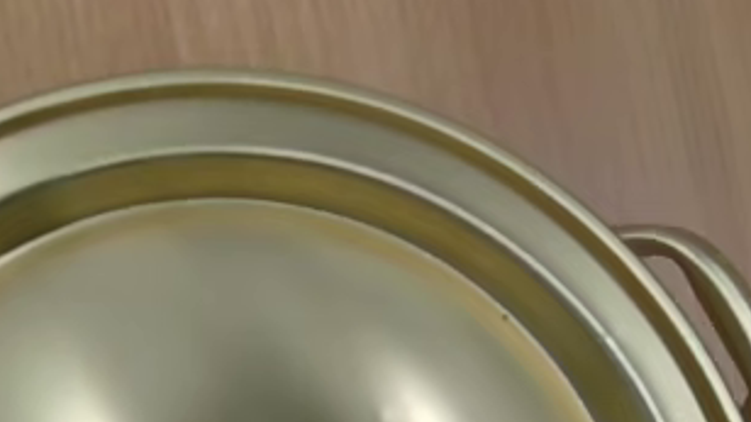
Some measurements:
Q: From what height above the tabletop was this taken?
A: The camera is at 24.4 cm.
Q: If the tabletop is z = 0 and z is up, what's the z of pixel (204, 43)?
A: It's 0.0 cm up.
